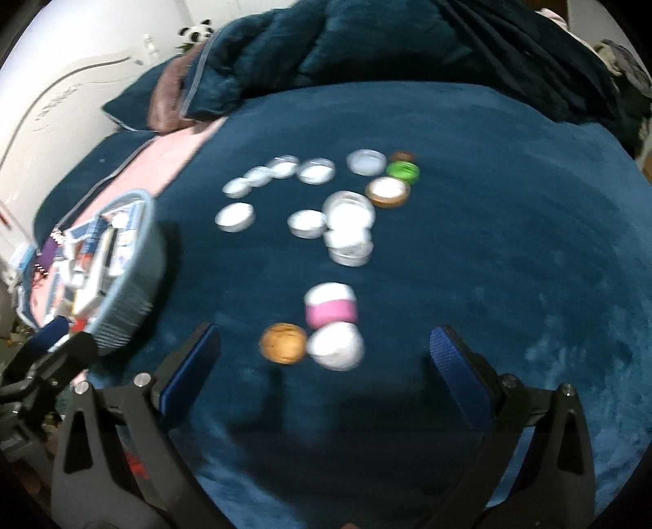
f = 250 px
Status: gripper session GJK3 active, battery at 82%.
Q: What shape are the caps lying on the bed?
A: round, like discs
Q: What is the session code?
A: GJK3
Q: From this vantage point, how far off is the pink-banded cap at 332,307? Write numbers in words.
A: seventeen centimetres
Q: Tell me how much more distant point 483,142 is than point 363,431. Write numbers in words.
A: fourteen centimetres
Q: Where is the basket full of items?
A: It is on the left side of the bed, next to the pillows.
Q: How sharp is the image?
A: The image is somewhat soft, with little fine detail.
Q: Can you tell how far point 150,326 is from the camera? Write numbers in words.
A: twenty-two centimetres
